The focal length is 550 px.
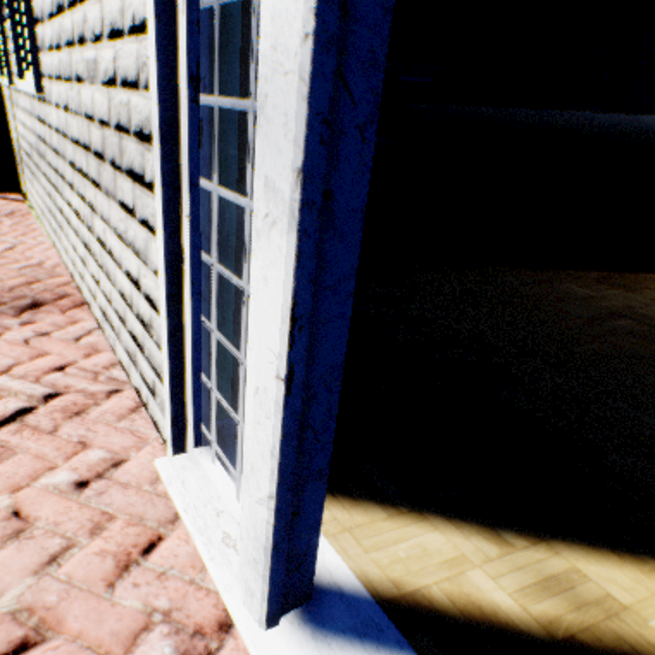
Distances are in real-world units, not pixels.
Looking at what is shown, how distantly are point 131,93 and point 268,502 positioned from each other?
1.18 metres

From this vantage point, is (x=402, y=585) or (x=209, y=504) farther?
(x=209, y=504)

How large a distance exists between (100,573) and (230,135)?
1202 millimetres

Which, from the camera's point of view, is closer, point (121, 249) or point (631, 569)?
point (631, 569)

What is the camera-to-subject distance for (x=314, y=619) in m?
1.20

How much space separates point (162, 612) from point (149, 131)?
1.23 metres

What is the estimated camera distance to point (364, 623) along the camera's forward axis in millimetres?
1210

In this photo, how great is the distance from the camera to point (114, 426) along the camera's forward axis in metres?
2.02

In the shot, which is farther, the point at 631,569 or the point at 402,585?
the point at 631,569

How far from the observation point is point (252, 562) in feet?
3.71

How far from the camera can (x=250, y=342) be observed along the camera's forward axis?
1.01 metres

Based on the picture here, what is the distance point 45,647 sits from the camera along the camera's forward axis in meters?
1.12

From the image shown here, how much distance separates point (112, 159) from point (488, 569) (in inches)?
67.3

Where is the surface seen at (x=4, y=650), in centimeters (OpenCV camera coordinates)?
(-75, 74, 110)

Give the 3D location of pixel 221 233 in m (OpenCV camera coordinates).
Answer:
(-0.30, -0.25, 1.55)

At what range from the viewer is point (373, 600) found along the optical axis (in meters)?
1.28

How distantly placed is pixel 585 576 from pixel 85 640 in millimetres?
1286

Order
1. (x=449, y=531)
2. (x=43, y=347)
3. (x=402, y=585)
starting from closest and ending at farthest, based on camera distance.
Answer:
(x=402, y=585), (x=449, y=531), (x=43, y=347)

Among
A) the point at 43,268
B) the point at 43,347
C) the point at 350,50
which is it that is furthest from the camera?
the point at 43,268

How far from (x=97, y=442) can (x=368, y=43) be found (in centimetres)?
161

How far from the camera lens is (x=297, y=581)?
3.88 feet

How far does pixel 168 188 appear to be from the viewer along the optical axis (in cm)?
138

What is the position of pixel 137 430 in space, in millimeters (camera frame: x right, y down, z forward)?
(-738, 397, 2019)
